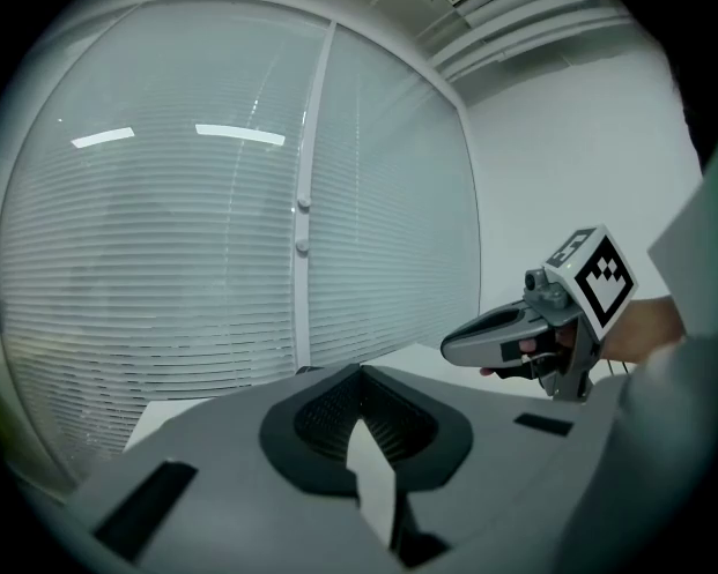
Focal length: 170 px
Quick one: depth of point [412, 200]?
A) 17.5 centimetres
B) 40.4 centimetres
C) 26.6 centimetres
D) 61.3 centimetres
D
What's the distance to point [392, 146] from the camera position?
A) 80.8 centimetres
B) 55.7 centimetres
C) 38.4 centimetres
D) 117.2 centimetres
B
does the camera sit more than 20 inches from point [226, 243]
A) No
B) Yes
A
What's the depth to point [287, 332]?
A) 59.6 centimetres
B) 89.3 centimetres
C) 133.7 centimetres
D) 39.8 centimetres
D
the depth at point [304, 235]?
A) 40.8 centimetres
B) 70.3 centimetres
A
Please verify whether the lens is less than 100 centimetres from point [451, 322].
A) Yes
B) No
A
